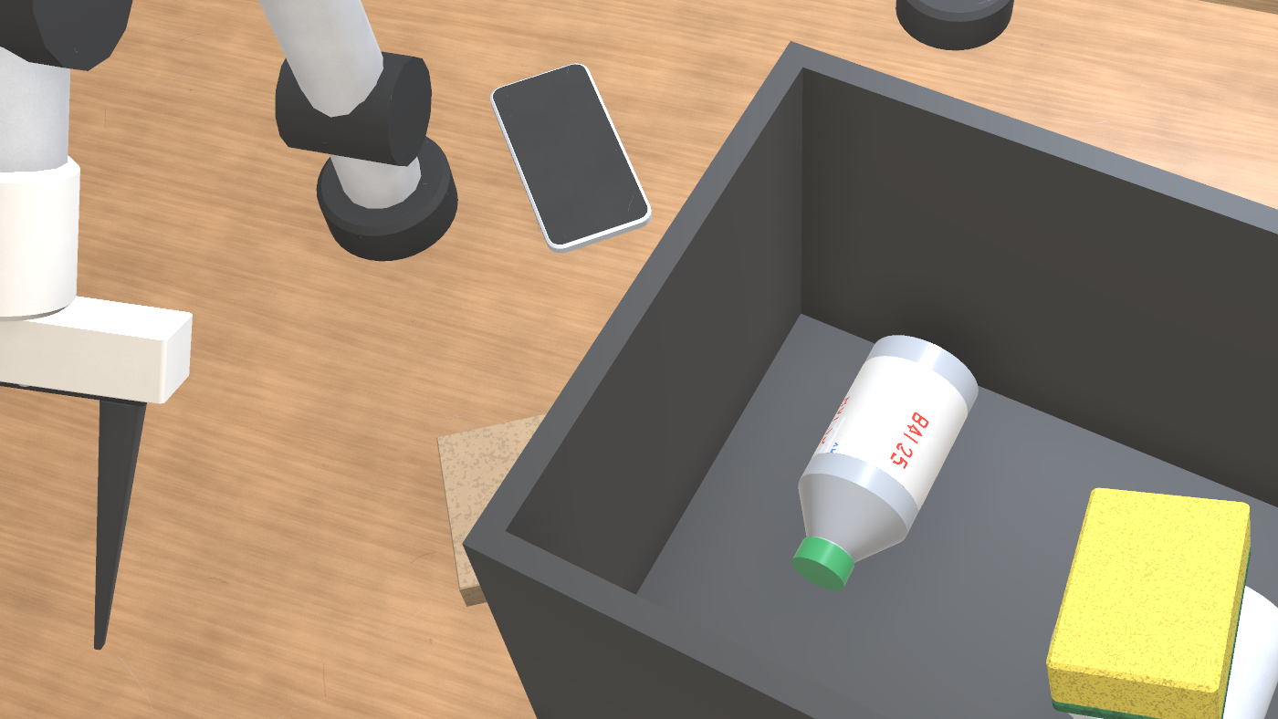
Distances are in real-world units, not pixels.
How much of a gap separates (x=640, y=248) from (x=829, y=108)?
234mm

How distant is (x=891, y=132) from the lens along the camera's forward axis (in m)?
0.756

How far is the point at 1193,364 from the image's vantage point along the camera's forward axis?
2.564ft

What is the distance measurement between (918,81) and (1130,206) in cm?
33.5

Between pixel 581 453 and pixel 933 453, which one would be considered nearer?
pixel 581 453

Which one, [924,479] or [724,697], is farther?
[924,479]

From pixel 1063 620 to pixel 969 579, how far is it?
0.484 feet

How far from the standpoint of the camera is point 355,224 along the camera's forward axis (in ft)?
3.142

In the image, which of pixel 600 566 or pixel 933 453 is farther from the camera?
pixel 933 453

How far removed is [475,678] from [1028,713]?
28.9 cm

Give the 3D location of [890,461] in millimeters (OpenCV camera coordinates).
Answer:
(130, 53, 810)

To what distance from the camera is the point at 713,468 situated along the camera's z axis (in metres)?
0.885

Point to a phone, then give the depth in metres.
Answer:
(570, 158), 1.005 metres

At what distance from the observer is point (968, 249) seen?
800mm

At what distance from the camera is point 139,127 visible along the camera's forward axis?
1.061 m

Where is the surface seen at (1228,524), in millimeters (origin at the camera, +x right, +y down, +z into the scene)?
(267, 75, 707)

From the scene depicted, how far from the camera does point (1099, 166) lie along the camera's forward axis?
2.313 ft

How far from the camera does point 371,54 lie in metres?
0.867
